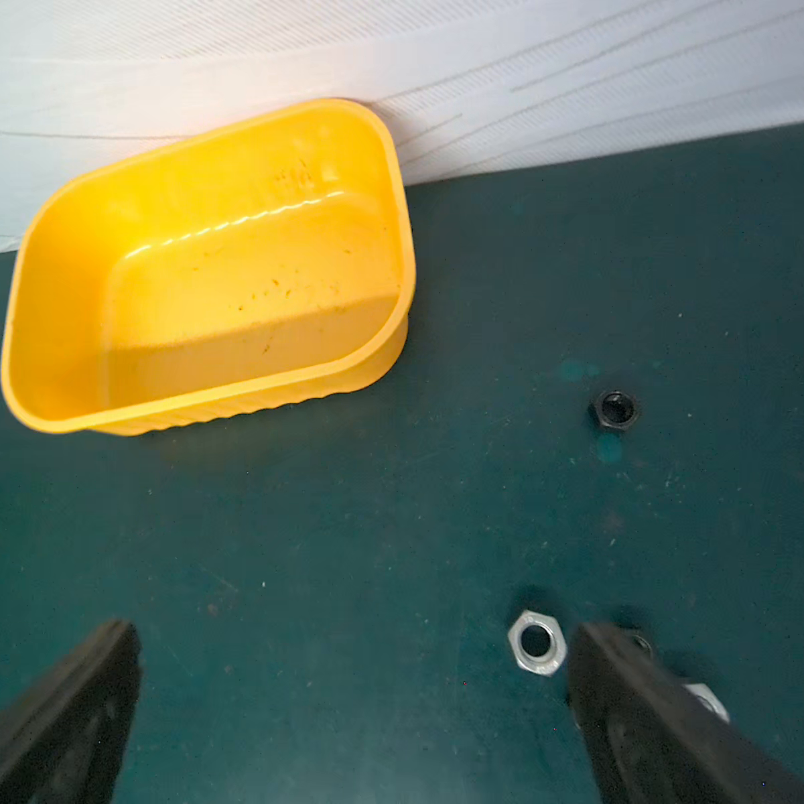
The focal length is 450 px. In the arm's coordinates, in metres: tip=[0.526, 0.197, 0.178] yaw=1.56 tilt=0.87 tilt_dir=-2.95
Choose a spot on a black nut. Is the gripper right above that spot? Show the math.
Black nut: pixel (615, 409)
Going straight down, the gripper lands at: (407, 617)
Error right in the image ≈ 0.117 m
Error up in the image ≈ 0.099 m
Image right, in the arm's axes = (cos(yaw), sin(yaw)) = (cos(1.56), sin(1.56)) = (0.011, 1.000)
Image up, in the arm's axes = (-sin(yaw), cos(yaw)) = (-1.000, 0.011)
Move = error right × image right + error up × image up = 0.117 × (0.011, 1.000) + 0.099 × (-1.000, 0.011) = (-0.098, 0.118) m
New position = tip + move = (0.526, 0.197) + (-0.098, 0.118) = (0.428, 0.315) m
Distance to move = √((-0.098)² + 0.118²) = 0.153 m
Lined up (within 0.02 m)? 0.153 ≥ 0.02, so no
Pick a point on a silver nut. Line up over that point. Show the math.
Silver nut: pixel (543, 665)
Going straight down, the gripper lands at: (407, 617)
Error right in the image ≈ 0.063 m
Error up in the image ≈ -0.017 m
Image right, in the arm's axes = (cos(yaw), sin(yaw)) = (cos(1.56), sin(1.56)) = (0.011, 1.000)
Image up, in the arm's axes = (-sin(yaw), cos(yaw)) = (-1.000, 0.011)
Move = error right × image right + error up × image up = 0.063 × (0.011, 1.000) + (-0.017) × (-1.000, 0.011) = (0.018, 0.063) m
New position = tip + move = (0.526, 0.197) + (0.018, 0.063) = (0.544, 0.260) m
Distance to move = √(0.018² + 0.063²) = 0.066 m
Lined up before moving (within 0.02 m)? 0.066 ≥ 0.02, so no
